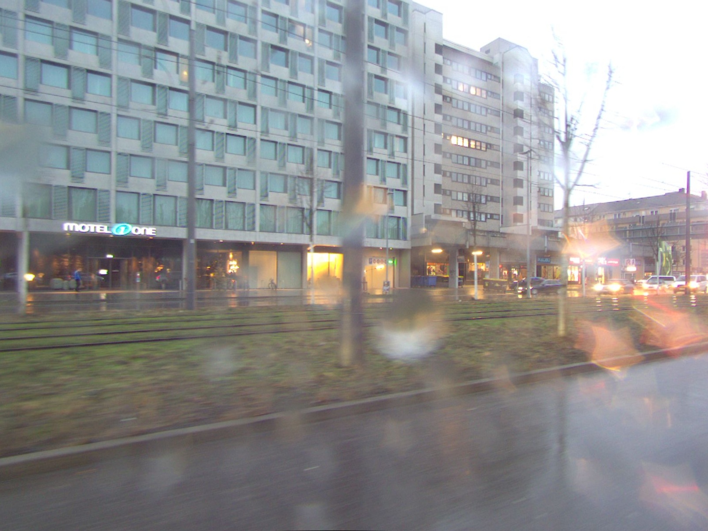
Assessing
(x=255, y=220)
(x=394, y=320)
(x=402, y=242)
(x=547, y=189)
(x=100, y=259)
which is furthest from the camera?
(x=402, y=242)

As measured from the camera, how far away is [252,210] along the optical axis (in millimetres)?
38464

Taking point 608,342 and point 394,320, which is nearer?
point 608,342

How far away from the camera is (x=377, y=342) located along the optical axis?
7978 mm

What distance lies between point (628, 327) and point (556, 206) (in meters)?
3.83

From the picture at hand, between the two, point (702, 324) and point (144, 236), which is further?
point (144, 236)

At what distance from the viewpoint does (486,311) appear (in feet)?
45.3

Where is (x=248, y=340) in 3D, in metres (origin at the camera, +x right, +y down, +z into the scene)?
(-1.92, 1.32, 7.82)

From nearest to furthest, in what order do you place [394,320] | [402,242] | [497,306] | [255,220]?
[394,320]
[497,306]
[255,220]
[402,242]

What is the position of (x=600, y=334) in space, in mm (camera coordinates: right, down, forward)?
(5057, 1369, 9165)

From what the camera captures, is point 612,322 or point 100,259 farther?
point 100,259

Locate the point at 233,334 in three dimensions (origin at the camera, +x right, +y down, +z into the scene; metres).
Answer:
(-2.32, 1.28, 8.26)

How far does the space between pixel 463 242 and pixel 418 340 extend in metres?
44.4

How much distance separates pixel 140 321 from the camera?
33.1 feet

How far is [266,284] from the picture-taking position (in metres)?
41.2

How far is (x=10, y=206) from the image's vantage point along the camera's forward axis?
28.9m

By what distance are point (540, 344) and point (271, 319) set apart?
6237mm

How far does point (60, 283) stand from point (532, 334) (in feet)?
114

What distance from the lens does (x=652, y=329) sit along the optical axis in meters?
10.2

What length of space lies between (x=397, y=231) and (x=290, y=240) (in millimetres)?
12153

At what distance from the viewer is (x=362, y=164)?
609cm

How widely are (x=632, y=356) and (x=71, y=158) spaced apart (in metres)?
35.7

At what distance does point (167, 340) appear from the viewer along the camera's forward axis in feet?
24.7
